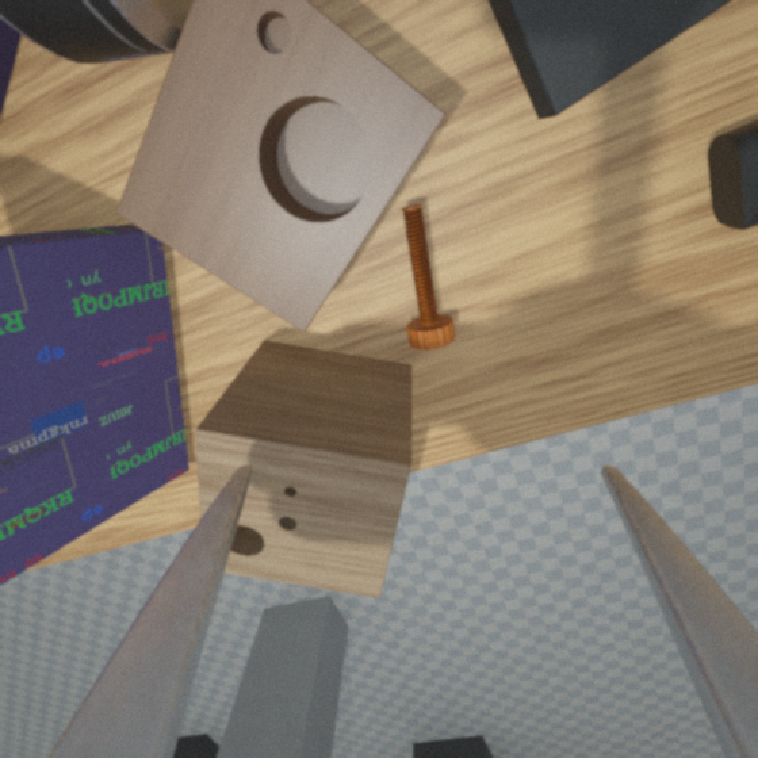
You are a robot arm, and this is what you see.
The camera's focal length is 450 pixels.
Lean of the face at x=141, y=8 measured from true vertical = 16 deg
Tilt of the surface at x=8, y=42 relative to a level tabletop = 90 deg
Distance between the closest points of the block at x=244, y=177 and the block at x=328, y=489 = 1.0 inches
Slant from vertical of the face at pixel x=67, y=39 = 16 deg
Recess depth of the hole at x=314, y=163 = 0.8 inches
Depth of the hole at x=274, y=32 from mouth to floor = 0.3 inches
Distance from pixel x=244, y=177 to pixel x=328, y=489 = 3.8 inches
